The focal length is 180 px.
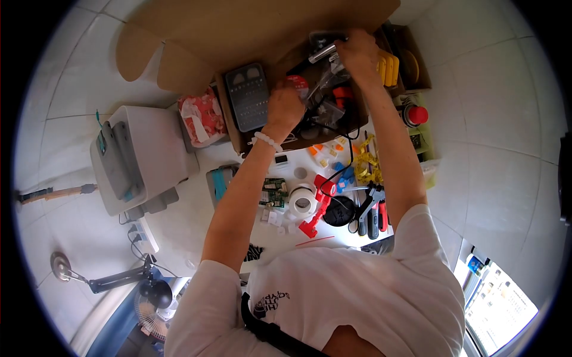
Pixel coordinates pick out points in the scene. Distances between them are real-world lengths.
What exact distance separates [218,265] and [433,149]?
0.543 meters

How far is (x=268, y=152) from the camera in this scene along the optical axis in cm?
30.2

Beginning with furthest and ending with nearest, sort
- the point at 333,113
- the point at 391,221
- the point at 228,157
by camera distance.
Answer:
the point at 228,157
the point at 333,113
the point at 391,221

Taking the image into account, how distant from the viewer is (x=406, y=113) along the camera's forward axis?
0.967 feet

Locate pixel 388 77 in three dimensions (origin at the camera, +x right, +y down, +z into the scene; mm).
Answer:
(191, -207, 294)

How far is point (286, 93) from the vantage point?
31.4 centimetres

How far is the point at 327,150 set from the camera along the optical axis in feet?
1.464

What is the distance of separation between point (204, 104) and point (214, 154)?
150 mm

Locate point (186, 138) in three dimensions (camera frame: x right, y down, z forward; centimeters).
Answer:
(-28.9, -10.8, 41.8)

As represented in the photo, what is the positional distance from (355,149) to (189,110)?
405mm

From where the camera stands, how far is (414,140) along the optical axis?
42.5 centimetres

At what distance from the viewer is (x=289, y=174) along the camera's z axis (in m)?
0.470

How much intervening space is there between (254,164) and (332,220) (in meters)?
0.295

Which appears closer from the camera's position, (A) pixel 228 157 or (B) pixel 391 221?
(B) pixel 391 221

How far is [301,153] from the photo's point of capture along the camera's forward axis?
45.3 cm

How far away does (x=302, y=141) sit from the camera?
410 mm

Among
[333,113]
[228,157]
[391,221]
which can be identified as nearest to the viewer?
[391,221]

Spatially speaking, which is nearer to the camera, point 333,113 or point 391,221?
point 391,221

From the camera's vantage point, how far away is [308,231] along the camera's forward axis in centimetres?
47.3

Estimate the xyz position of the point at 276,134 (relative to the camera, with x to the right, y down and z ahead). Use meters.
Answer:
(-0.031, -0.077, 0.306)

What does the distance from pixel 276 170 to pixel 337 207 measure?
0.192m

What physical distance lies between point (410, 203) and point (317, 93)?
0.326m
